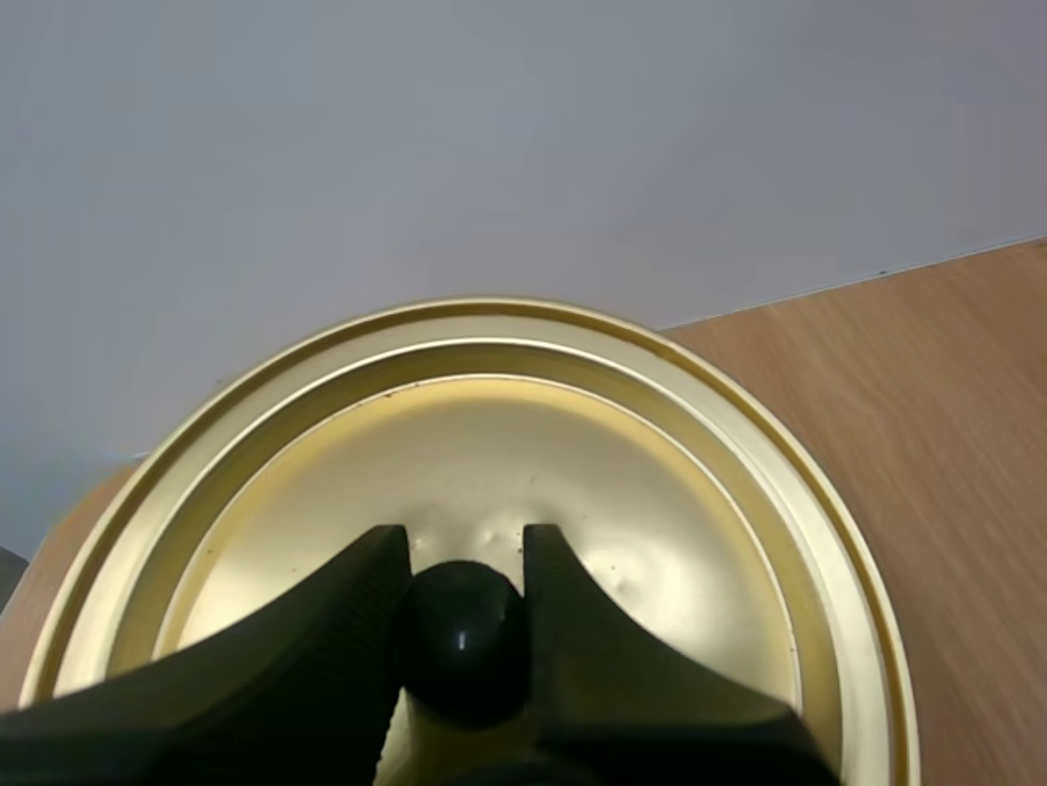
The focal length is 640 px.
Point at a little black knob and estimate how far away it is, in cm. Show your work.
Pixel: (467, 647)
Endpoints: (463, 560), (463, 727)
Size in the image = 727 - 560 = 167 px
True size ≈ 2.8 cm
Distance = focal length × true size / size in the image = 640 × 2.8 / 167 = 10.7 cm
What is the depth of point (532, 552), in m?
0.110
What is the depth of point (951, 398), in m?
0.267
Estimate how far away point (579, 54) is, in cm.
24.1
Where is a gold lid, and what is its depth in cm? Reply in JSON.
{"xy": [493, 444], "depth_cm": 16.0}
